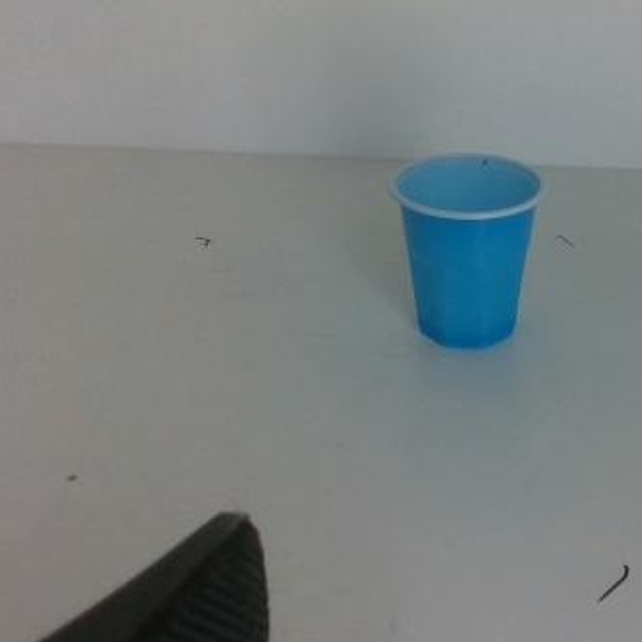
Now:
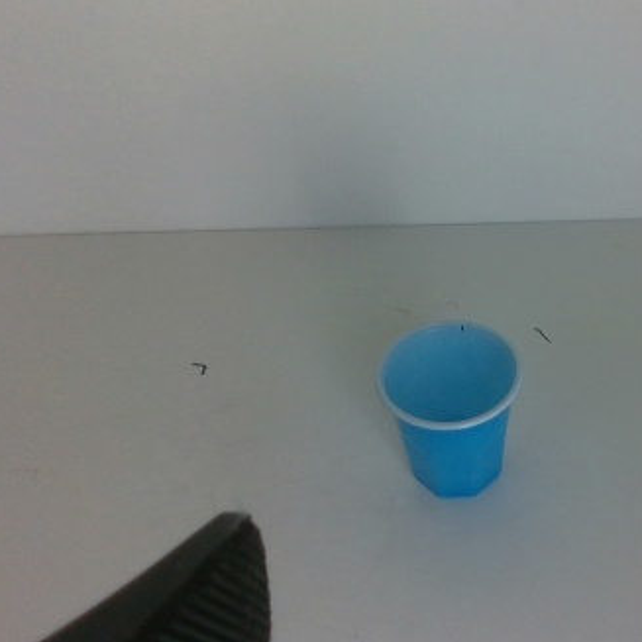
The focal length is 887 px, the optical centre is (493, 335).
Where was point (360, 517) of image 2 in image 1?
[356, 356]
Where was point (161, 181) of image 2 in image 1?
[192, 91]
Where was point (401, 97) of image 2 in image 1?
[438, 12]
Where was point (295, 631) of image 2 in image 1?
[271, 438]
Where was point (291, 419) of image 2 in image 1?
[293, 282]
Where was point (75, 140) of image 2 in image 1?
[114, 37]
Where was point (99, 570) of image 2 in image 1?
[63, 377]
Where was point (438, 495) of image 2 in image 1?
[443, 344]
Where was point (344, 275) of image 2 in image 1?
[364, 190]
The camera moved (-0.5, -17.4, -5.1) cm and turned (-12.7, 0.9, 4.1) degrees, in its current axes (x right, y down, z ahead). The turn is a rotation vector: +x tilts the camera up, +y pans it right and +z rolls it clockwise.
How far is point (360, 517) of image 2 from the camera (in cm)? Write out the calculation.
Same point in image 1: (356, 356)
Lens distortion: small
Without the rotation = (356, 356) rotated by (12.7, -0.9, -4.1) degrees = (334, 168)
Parallax in y = 168 - 517 = -349 px
Pixels from centre = 168 - 335 = -167 px
Depth = (focal length * move down - pixels from centre * move ahead) / parallax = (887 * (-17.4) - (-167) * (-5.1)) / (-349) = (-15433.8 - 851.7) / (-349) = -16285.5 / (-349) = 46.7 cm
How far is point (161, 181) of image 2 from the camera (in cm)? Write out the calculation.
Same point in image 1: (192, 91)
Lens distortion: small
Without the rotation = (192, 91) rotated by (12.7, -0.9, -4.1) degrees = (123, -114)
Parallax in y = -114 - 181 = -295 px
Pixels from centre = -114 - 335 = -449 px
Depth = (focal length * move down - pixels from centre * move ahead) / parallax = (887 * (-17.4) - (-449) * (-5.1)) / (-295) = (-15433.8 - 2289.9) / (-295) = -17723.7 / (-295) = 60.1 cm
